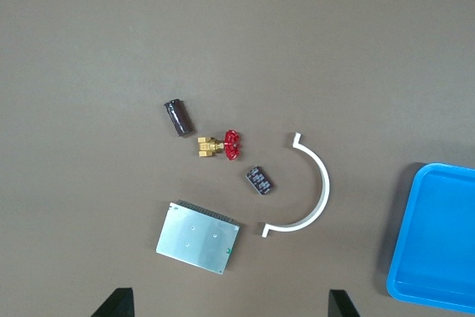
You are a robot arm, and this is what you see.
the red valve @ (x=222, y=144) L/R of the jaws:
left
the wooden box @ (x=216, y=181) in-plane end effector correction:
wooden box not found
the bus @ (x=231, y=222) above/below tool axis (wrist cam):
not in the image
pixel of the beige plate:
no beige plate in this image
